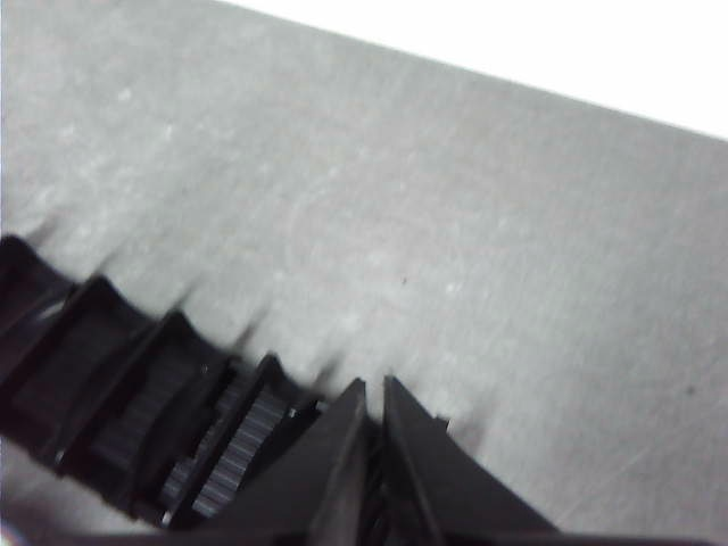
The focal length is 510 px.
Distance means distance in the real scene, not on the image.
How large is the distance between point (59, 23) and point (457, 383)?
646 millimetres

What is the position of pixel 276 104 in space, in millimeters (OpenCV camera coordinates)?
(-102, -179, 548)

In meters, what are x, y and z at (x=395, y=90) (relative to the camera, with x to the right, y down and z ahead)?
(0.024, -0.198, 0.561)

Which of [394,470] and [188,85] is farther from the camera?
[188,85]

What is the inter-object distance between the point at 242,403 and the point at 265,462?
46 millimetres

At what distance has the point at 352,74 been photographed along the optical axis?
0.577 m

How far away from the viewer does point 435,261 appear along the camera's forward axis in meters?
0.435

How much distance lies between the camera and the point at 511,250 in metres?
0.441

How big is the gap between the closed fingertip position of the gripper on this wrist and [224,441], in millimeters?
193

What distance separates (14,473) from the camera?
341 millimetres

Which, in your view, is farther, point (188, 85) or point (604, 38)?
point (188, 85)

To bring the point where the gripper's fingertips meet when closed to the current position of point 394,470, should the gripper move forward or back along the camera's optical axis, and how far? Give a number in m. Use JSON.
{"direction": "back", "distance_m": 0.022}

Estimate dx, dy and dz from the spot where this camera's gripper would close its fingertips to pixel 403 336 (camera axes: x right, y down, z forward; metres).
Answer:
(0.022, 0.021, 0.274)

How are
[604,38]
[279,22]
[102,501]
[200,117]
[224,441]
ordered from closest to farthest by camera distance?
[224,441] → [102,501] → [604,38] → [200,117] → [279,22]

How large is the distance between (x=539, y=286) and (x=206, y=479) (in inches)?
11.22

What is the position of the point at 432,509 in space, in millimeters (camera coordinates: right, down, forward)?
(8, 32, 70)

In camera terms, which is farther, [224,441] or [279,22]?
[279,22]

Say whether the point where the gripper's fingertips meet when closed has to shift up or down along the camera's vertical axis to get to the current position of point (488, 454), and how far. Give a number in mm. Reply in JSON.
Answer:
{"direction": "down", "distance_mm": 94}

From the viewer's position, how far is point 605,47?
497 millimetres

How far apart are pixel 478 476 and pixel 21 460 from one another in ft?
1.248

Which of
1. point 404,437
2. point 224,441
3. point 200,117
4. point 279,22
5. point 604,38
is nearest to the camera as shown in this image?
point 404,437

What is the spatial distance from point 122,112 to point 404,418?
21.79 inches

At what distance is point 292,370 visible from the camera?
0.382 metres

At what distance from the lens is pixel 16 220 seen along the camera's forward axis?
1.507ft

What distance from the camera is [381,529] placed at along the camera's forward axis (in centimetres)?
30.3

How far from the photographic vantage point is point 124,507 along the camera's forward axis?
311 mm

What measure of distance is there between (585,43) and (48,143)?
540 millimetres
